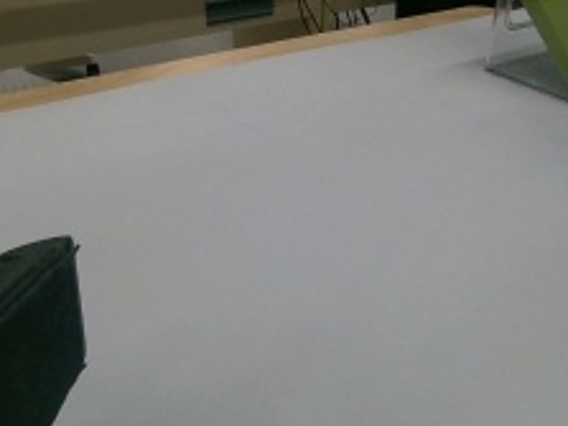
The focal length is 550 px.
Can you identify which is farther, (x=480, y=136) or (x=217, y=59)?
(x=217, y=59)

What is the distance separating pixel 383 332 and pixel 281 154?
14.9cm

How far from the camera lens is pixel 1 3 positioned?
124.4 cm

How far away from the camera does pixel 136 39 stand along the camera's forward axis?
4.734 feet

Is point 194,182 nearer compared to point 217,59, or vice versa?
point 194,182

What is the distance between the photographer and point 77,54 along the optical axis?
54.65 inches

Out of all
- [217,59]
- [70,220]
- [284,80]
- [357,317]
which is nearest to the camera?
[357,317]

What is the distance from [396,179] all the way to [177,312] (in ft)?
0.479

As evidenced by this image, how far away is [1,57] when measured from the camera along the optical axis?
1300 millimetres

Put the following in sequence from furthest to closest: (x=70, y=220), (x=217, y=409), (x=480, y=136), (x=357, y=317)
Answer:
(x=480, y=136) > (x=70, y=220) > (x=357, y=317) > (x=217, y=409)

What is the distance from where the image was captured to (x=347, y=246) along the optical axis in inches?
9.94

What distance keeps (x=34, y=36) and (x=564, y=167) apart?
1.312 meters

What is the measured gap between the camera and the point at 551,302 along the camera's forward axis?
0.221 metres

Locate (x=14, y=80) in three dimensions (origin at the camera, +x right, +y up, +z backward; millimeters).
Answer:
(-833, 408, -1694)

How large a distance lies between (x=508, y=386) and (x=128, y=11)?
1414mm

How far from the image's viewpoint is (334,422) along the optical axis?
0.176m

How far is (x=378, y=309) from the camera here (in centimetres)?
21.9

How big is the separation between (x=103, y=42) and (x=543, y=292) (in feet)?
4.546

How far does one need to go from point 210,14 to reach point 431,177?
4.408 ft

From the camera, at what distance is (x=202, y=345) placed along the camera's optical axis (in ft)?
0.665

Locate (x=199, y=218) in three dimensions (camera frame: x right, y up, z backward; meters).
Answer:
(-0.042, -0.003, -0.273)

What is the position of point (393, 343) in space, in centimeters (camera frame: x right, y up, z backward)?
(4.0, -4.8, -20.3)

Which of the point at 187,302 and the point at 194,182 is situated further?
the point at 194,182
